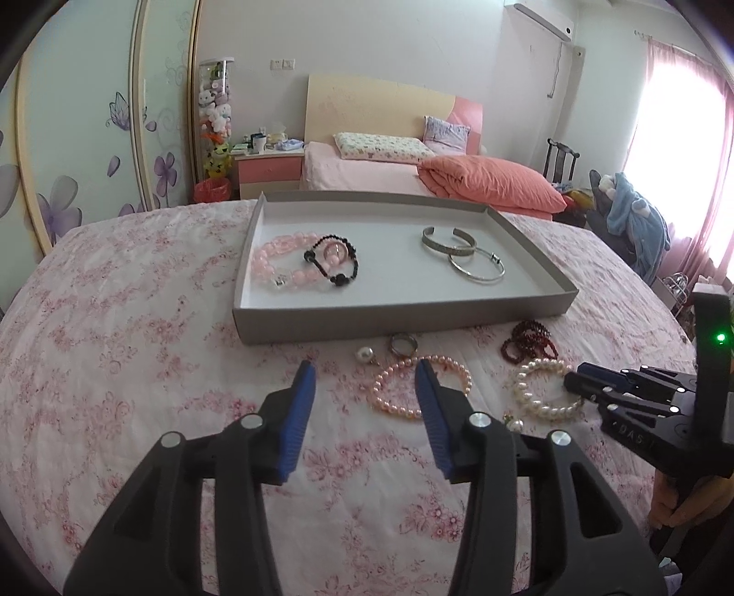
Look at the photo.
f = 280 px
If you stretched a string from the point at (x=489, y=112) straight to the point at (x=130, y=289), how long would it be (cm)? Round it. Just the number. 284
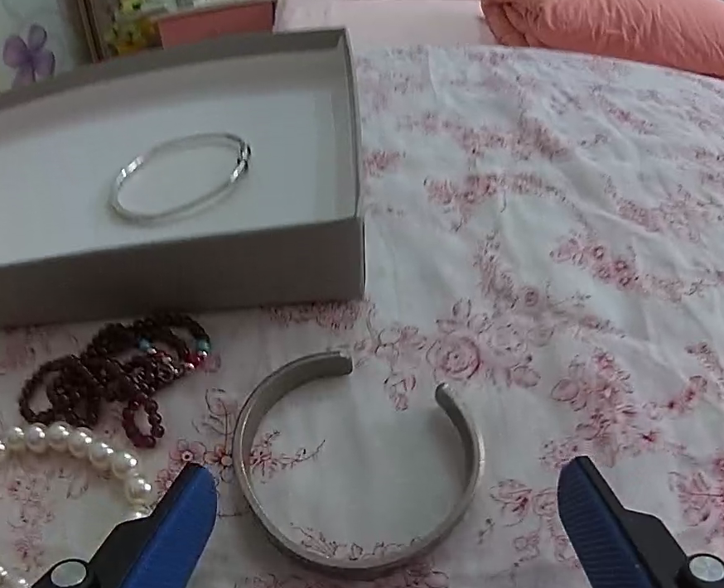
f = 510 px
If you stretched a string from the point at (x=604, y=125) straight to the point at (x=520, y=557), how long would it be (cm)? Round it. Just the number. 26
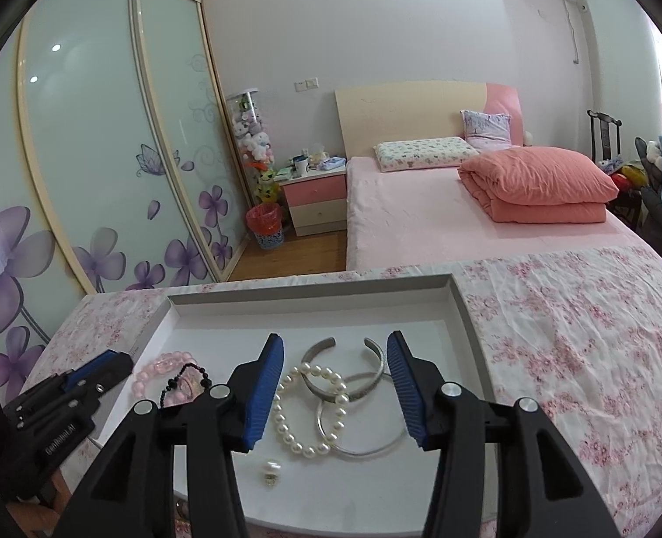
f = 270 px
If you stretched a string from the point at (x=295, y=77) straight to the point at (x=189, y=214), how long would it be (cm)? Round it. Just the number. 128
